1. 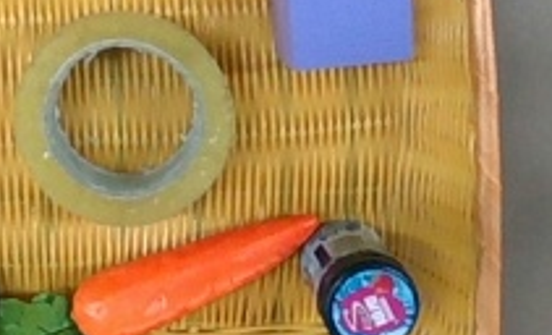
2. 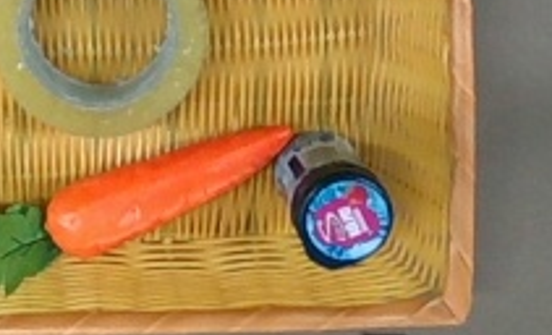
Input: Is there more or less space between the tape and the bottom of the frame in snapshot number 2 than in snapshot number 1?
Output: More.
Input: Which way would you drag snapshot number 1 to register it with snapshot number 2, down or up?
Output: Up.
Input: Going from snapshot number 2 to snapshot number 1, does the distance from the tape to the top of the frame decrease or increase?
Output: Increase.
